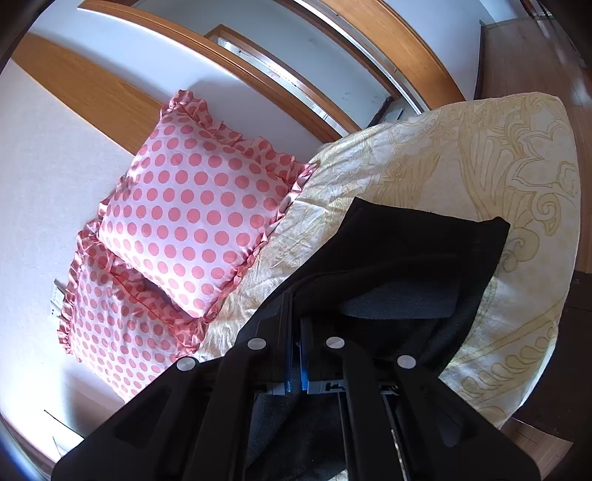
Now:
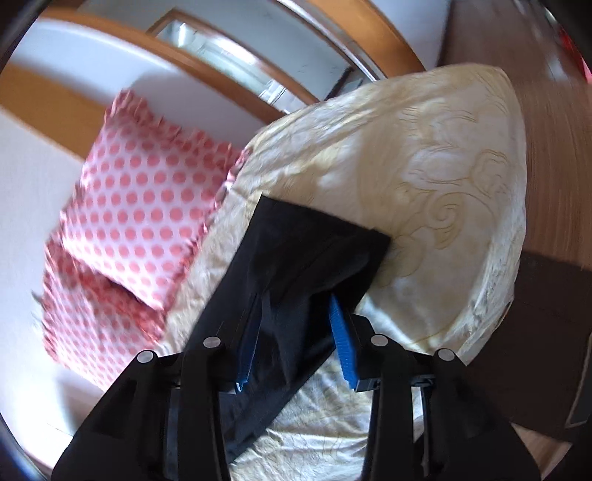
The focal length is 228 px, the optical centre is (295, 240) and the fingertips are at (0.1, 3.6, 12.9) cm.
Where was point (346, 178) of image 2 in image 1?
[452, 184]
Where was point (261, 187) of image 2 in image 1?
[344, 195]
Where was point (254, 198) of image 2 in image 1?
[337, 205]
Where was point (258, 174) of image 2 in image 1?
[336, 184]
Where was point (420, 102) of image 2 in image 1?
[504, 122]
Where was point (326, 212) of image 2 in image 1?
[437, 213]
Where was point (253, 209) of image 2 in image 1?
[342, 214]
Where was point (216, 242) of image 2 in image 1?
[284, 250]
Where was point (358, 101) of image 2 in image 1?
[442, 119]
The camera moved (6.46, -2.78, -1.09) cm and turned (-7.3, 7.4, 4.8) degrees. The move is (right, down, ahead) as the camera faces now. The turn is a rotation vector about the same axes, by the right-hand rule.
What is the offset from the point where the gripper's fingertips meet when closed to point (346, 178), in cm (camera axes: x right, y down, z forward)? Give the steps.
Same point in image 1: (452, 184)
Lens distortion: too large to triangulate
Estimated depth ≈ 17.0 cm
Right of the camera ≈ 3.9 cm
Down from the camera ≈ -4.9 cm
From the fingertips = (right, down, depth) − fingertips = (3.9, -4.9, 17.0) − (0.1, 3.6, 12.9) = (3.8, -8.5, 4.1) cm
Between the fingers? no
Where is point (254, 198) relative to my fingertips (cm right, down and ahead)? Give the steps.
Same point in image 1: (337, 205)
Lens distortion: small
Corrected for the turn = (337, 205) rotated by (7.3, -7.4, -4.8) degrees = (304, 173)
Parallax in x = 304 − 254 = 50 px
Pixels from centre = 304 − 295 = 9 px
Depth = (focal length × move right − pixels from centre × move ahead) ÷ parallax = (228 × 6.46 − 9 × (-1.09)) ÷ 50 = (1472.88 − (-9.81)) ÷ 50 = 1482.69 ÷ 50 = 29.7 cm
Right of the camera ≈ -5.5 cm
Down from the camera ≈ -5.7 cm
From the fingertips = (right, down, depth) − fingertips = (-5.5, -5.7, 29.7) − (0.1, 3.6, 12.9) = (-5.6, -9.3, 16.8) cm
Between the fingers? no
